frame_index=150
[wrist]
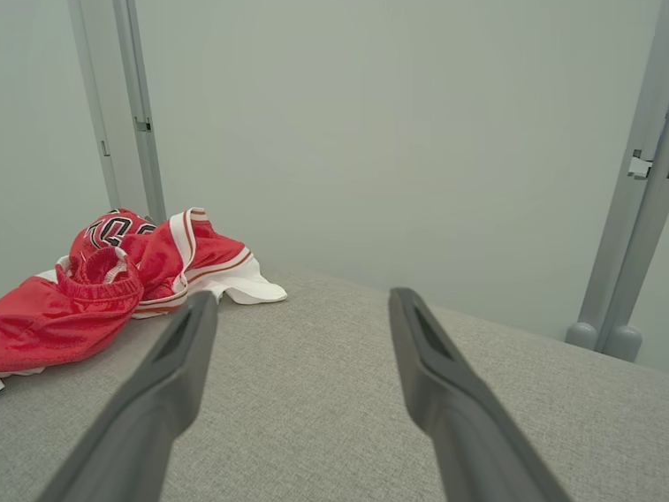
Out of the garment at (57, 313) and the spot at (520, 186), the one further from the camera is the spot at (520, 186).
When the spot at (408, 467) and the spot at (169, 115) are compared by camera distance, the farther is the spot at (169, 115).
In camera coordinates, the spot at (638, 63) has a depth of 55.3 centimetres.
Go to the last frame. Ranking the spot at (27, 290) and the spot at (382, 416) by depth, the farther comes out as the spot at (27, 290).
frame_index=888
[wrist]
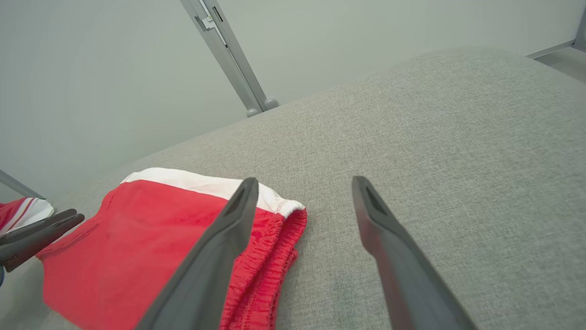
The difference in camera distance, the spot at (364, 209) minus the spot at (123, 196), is -19.9 centimetres.
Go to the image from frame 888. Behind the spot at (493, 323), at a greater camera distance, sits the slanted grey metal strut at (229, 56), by 49.0 centimetres.
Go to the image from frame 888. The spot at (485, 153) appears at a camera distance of 17.9 centimetres.
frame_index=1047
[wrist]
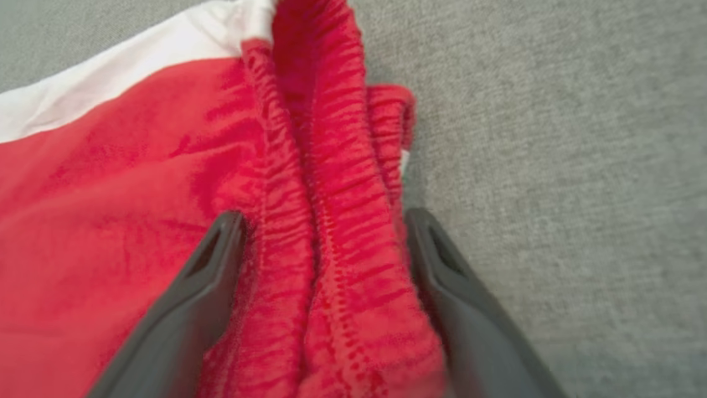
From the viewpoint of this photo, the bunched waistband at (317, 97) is 10.1 centimetres away.
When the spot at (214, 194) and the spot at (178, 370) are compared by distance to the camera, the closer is the spot at (178, 370).
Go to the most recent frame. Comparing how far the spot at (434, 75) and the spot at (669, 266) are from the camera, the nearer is the spot at (669, 266).
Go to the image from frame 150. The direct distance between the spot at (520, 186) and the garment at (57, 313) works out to 61.2 centimetres.
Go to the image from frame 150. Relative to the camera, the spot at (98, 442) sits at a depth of 6.2 centimetres.
